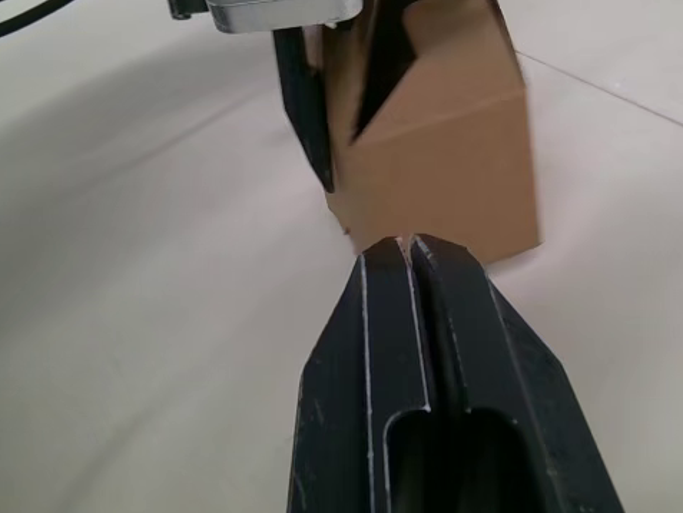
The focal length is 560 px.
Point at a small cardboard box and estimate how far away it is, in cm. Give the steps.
Pixel: (424, 83)
Edges: (329, 126), (525, 118)
Size in pixels = √((525 − 329)² + (126 − 118)²) = 196 px
Physical size ≈ 6.2 cm
Distance = focal length × physical size / size in pixels = 560 × 6.2 / 196 = 17.7 cm
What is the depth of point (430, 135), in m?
0.169
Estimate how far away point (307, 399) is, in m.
0.063
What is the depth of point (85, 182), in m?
0.299
